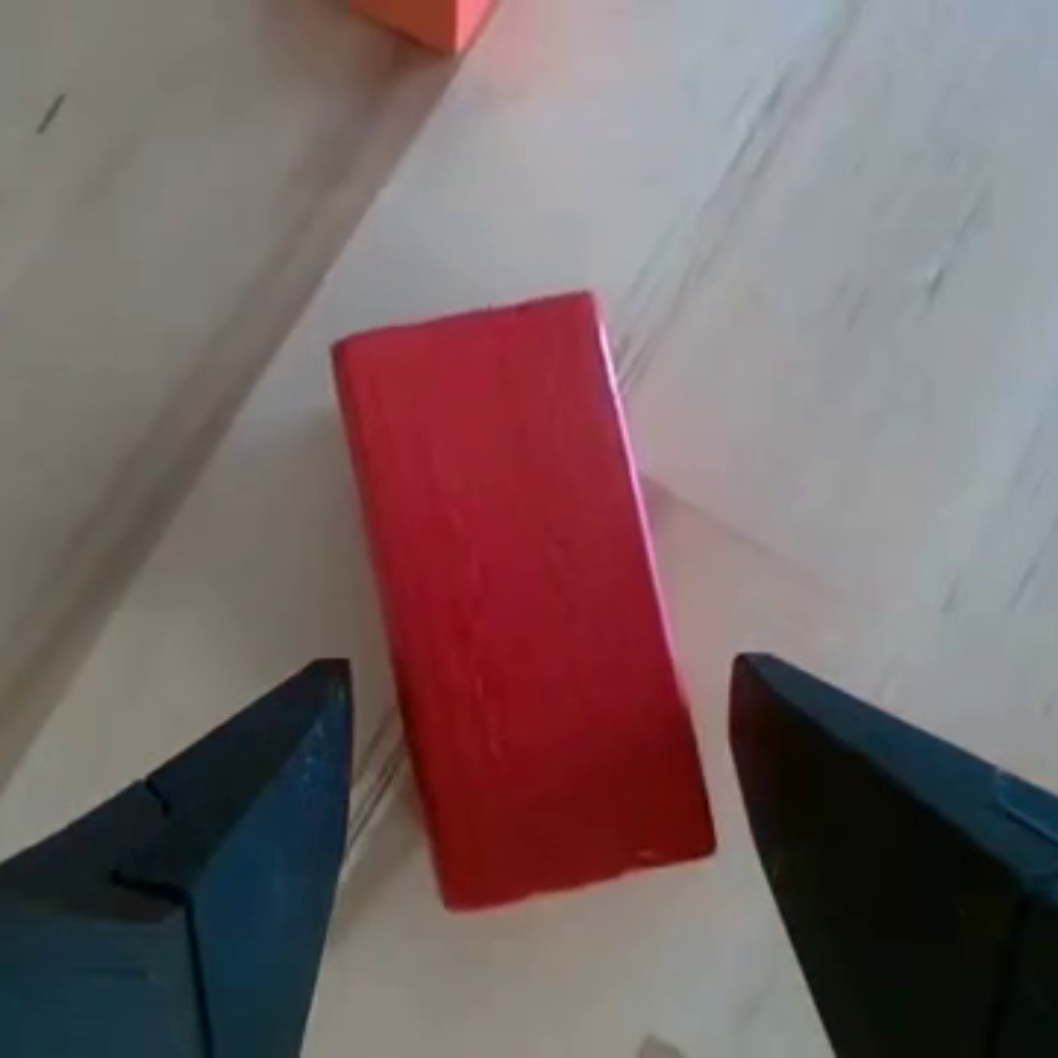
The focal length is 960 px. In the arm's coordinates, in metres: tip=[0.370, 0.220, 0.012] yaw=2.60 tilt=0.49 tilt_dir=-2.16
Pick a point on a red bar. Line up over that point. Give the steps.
Red bar: pixel (518, 589)
Going straight down, the gripper lands at: (555, 693)
Offset right in the image ~ -0.005 m
Offset up in the image ~ 0.011 m
Image right, in the arm's axes = (cos(yaw), sin(yaw)) = (cos(2.60), sin(2.60)) = (-0.857, 0.516)
Image up, in the arm's axes = (-sin(yaw), cos(yaw)) = (-0.516, -0.857)
Move = offset right * image right + offset up * image up = -0.005 * (-0.857, 0.516) + 0.011 * (-0.516, -0.857) = (-0.001, -0.012) m
Goal = tip + move = (0.370, 0.220) + (-0.001, -0.012) = (0.369, 0.208) m
Length of the move = sqrt((-0.001)**2 + (-0.012)**2) = 0.012 m
Already lined up (within 0.02 m)? 0.012 < 0.02, so yes
